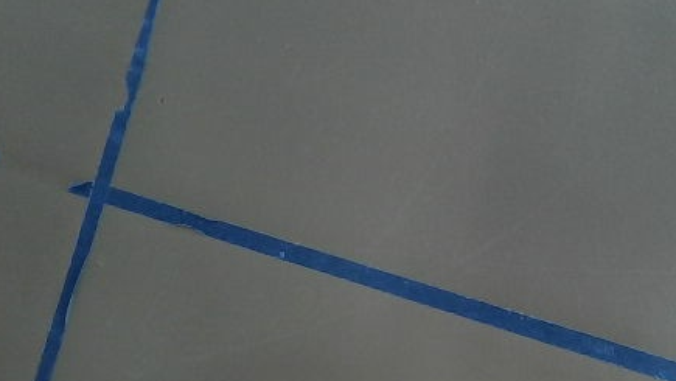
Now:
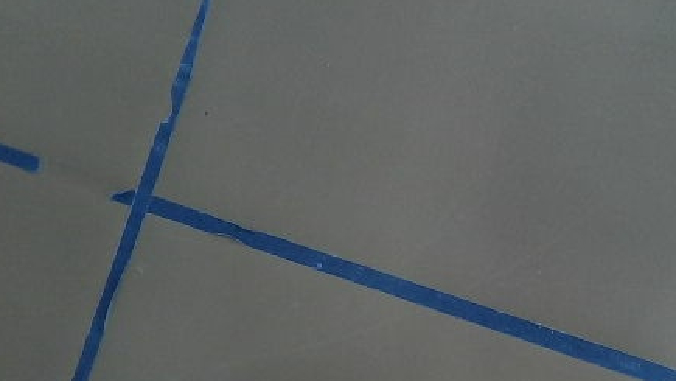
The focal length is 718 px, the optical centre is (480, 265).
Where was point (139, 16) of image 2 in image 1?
[90, 0]
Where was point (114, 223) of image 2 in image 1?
[72, 215]
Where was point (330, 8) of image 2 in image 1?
out of view
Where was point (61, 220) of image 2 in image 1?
[18, 214]
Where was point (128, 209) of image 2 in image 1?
[85, 201]
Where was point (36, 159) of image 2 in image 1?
out of view
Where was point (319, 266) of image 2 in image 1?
[282, 255]
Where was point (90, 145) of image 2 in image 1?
[45, 136]
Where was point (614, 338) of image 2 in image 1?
[586, 322]
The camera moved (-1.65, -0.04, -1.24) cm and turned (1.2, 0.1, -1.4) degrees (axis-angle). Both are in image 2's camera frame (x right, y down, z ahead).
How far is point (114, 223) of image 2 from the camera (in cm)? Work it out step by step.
Same point in image 1: (72, 215)
Lens distortion: small
Corrected for the turn = (72, 215) rotated by (-1.2, -0.1, 1.4) degrees = (72, 220)
Shift in x = 72 - 114 = -42 px
Pixels from centre = 72 - 480 = -408 px
Depth = (focal length · move right - pixels from centre · move ahead) / shift = (718 · (-1.65) - (-408) · (-1.24)) / (-42) = (-1184.7 - 505.92) / (-42) = -1690.62 / (-42) = 40.3 cm
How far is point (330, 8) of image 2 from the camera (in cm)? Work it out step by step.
Same point in image 1: out of view, so can't triangulate
Depth by eye ≈ 39.0 cm
